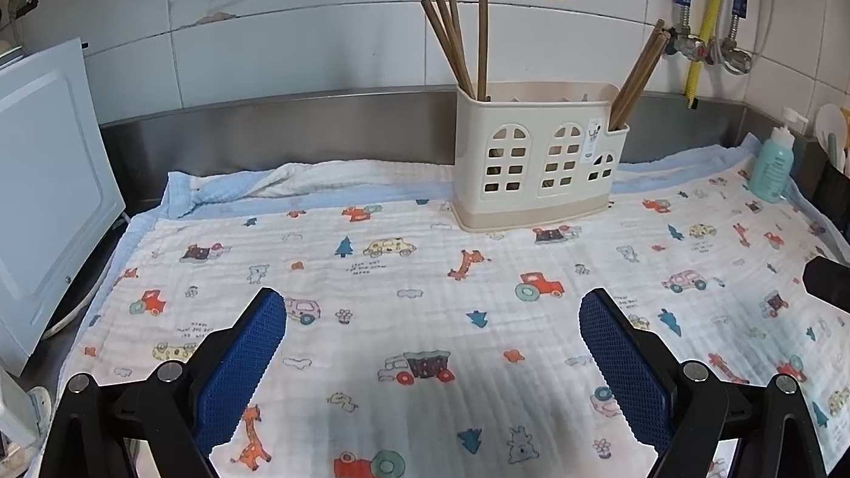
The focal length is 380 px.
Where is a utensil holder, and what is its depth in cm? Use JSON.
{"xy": [537, 157], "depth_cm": 35.5}
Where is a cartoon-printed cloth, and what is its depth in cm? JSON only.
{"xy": [432, 423], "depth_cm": 20.9}
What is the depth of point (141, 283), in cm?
28.8
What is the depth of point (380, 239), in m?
0.37
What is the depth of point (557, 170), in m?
0.37
